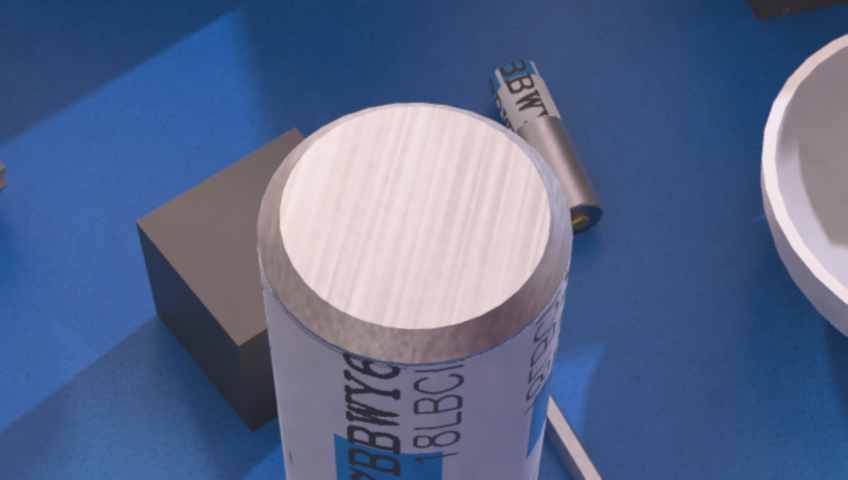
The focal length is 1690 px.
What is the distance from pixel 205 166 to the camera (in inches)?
17.81

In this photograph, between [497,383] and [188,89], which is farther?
[188,89]

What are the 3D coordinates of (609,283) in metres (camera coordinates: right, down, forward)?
(0.047, 0.011, 0.433)

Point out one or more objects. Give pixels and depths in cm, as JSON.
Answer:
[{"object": "battery", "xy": [547, 135], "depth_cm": 44.2}]

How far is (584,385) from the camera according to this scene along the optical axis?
41.7cm

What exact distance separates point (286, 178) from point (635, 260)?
171 millimetres

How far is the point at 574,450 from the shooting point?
0.400 m

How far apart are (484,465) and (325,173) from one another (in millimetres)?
63

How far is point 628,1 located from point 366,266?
234 mm

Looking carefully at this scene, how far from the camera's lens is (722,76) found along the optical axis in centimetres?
47.2

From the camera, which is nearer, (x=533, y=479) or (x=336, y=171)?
(x=336, y=171)

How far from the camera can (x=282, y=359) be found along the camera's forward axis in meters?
0.295

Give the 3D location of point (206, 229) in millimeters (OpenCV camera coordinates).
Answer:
(-50, -2, 391)

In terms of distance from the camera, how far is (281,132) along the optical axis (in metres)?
0.459

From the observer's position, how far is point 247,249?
38.8cm

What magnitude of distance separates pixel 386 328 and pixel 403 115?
0.140 ft

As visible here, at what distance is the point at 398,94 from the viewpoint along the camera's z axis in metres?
0.467

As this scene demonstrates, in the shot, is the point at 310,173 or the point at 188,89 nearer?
the point at 310,173
